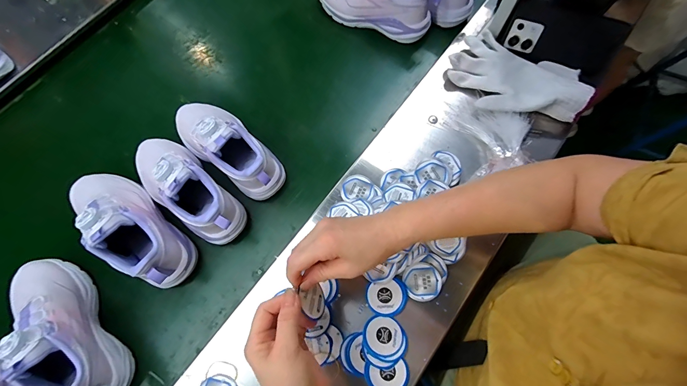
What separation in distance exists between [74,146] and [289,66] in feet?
1.308

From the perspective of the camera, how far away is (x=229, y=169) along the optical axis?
440mm

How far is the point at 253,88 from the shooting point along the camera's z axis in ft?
1.805

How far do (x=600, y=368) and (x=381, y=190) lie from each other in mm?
297

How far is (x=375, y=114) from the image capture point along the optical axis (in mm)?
541

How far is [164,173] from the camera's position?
0.404 m

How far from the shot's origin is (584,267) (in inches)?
11.54

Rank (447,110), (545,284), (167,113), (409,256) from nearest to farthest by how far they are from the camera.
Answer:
(545,284), (409,256), (447,110), (167,113)

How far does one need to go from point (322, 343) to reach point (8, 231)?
1.695 ft

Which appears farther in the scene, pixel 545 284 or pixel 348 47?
pixel 348 47

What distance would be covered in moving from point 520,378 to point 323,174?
35.9cm

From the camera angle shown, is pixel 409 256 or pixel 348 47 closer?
pixel 409 256

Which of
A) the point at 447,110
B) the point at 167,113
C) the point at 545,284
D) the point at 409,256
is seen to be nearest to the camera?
the point at 545,284

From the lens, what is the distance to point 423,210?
1.072 feet

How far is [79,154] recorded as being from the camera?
550 mm

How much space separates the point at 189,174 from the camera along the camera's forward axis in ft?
1.352

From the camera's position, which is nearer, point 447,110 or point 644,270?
point 644,270

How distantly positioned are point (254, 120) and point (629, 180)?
49.2 cm

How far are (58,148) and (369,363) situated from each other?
2.017ft

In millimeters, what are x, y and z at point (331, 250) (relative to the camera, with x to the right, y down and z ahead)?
(-12, 55, 306)

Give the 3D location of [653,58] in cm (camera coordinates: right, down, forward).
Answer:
(114.5, -49.7, 117.6)

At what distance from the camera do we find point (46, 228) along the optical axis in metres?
0.496

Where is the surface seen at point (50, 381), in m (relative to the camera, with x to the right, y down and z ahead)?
(-0.350, 0.225, 0.380)
